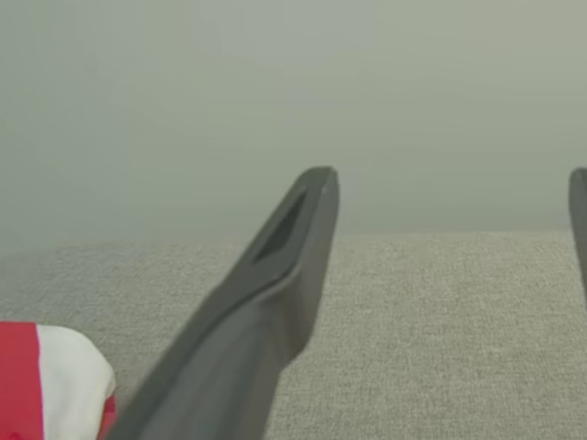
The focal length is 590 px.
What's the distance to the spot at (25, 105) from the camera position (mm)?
approx. 725 millimetres
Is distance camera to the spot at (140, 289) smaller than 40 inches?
yes
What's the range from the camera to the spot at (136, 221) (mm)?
approx. 781 millimetres
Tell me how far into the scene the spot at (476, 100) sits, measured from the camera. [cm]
approx. 62.8 centimetres
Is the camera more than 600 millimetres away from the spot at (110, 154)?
yes
